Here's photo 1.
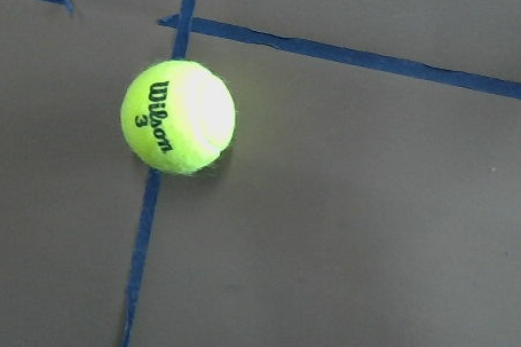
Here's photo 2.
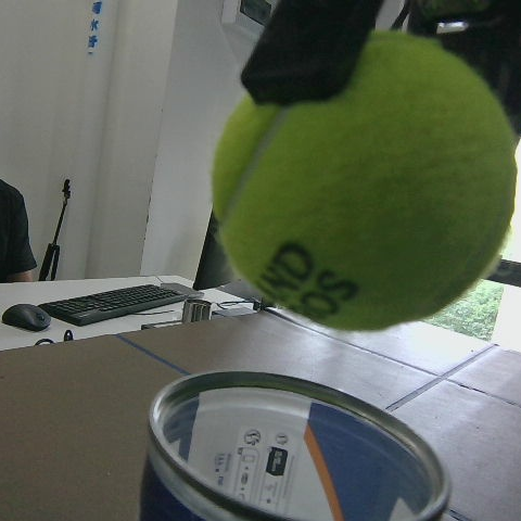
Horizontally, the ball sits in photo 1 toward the left.
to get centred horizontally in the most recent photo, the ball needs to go left.
